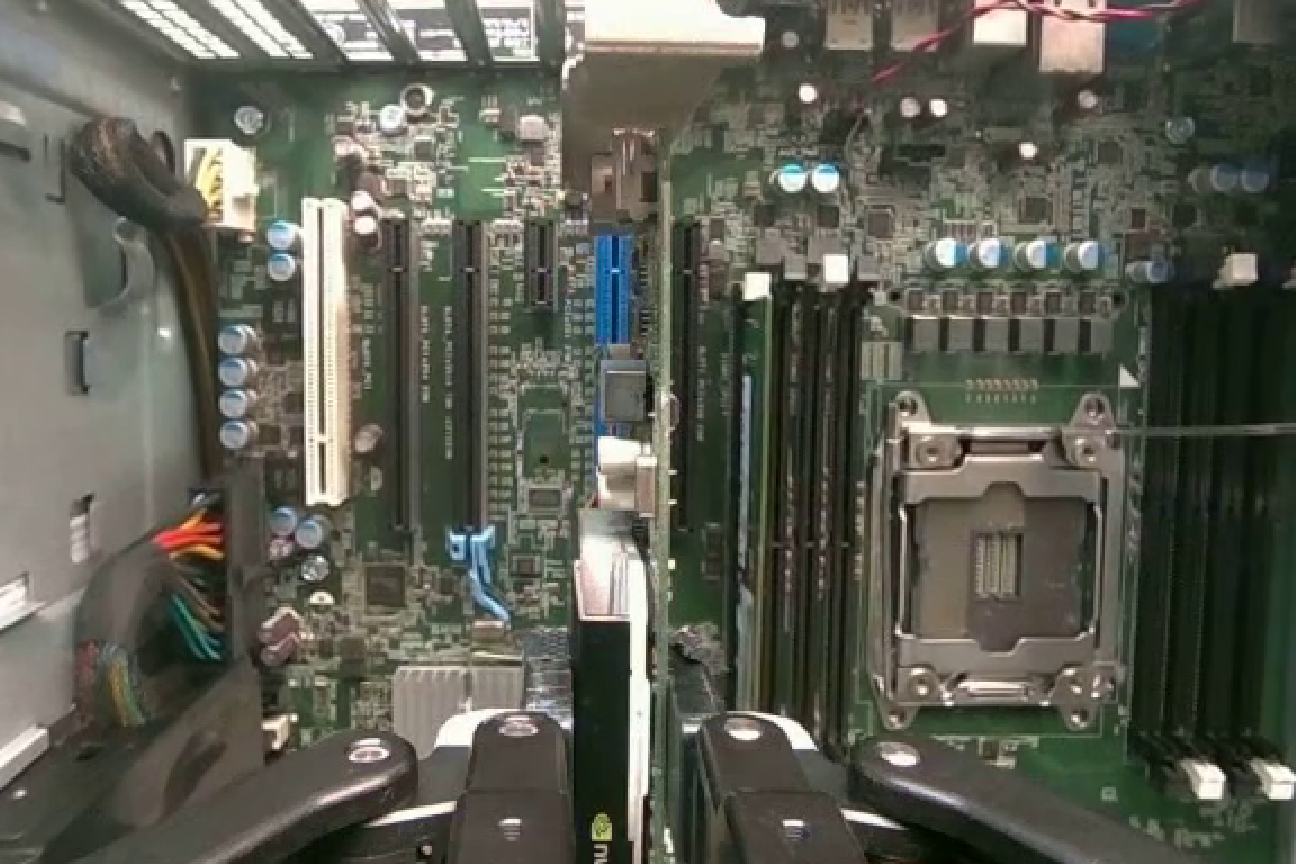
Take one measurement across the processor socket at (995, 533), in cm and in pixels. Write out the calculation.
Real span ≈ 8.3 cm
Edges: (994, 704), (997, 427)
Span in the image = sqrt((997 - 994)^2 + (704 - 427)^2) = 277 px
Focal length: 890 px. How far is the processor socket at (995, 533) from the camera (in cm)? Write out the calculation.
Distance = focal length * real span / span in the image = 890 * 8.3 / 277 = 26.7 cm
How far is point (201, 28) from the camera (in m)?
0.218
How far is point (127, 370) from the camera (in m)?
0.223
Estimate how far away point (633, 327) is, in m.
0.257
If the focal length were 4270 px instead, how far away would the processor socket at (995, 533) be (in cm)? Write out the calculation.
Distance = focal length * real span / span in the image = 4270 * 8.3 / 277 = 127.9 cm
